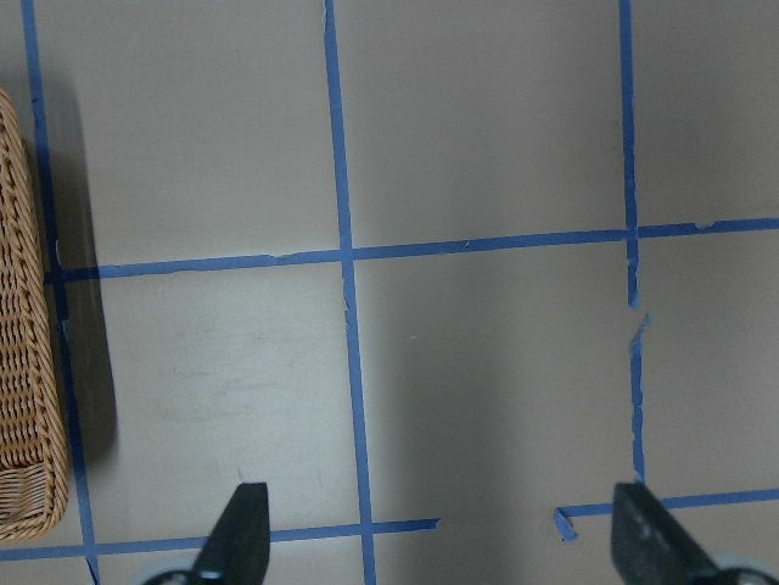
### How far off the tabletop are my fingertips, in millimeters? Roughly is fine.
I'd estimate 320 mm.

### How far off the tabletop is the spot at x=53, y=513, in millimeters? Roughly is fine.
It's 61 mm up.

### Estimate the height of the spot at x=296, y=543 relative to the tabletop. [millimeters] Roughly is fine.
It's 0 mm up.

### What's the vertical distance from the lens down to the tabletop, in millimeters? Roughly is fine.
The camera is at 474 mm.

